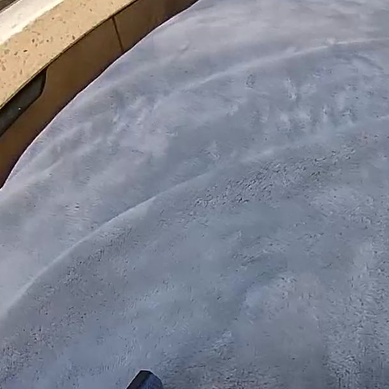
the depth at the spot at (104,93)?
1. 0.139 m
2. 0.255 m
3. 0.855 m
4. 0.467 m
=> 2
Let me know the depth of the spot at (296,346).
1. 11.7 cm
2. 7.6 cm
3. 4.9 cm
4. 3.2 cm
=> 1
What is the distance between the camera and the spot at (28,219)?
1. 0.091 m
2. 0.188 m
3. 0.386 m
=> 2
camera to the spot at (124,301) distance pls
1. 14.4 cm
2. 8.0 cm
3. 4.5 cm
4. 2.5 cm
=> 1
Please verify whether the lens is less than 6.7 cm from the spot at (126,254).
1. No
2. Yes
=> 1
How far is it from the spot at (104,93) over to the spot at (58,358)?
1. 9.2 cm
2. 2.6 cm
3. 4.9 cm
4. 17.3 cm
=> 4
